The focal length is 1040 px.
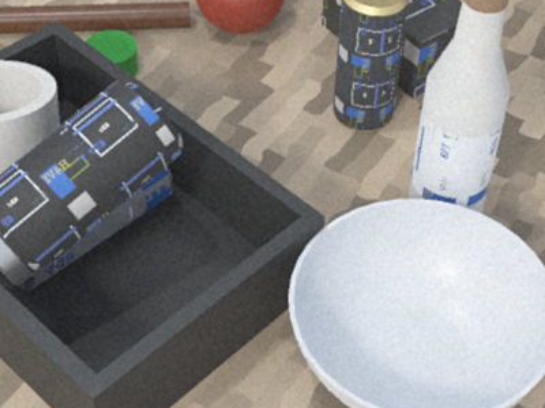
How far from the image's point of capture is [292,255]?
0.722m

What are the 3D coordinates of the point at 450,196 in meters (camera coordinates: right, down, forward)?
(0.133, -0.005, 0.771)

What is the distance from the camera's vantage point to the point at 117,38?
0.930m

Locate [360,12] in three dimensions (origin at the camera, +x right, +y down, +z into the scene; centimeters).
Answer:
(6.7, -14.8, 79.4)

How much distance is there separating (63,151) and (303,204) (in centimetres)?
16.7

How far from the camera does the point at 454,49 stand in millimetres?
696

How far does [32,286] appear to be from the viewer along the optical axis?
0.753 meters

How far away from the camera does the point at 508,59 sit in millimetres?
960

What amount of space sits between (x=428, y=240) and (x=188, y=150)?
0.633 feet

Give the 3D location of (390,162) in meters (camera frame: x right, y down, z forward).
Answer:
(0.099, -0.035, 0.867)

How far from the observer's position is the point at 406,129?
89.4 cm

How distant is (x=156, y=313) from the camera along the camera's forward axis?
0.760m

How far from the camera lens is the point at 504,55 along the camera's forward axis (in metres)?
0.964

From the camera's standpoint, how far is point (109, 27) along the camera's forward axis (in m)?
0.962
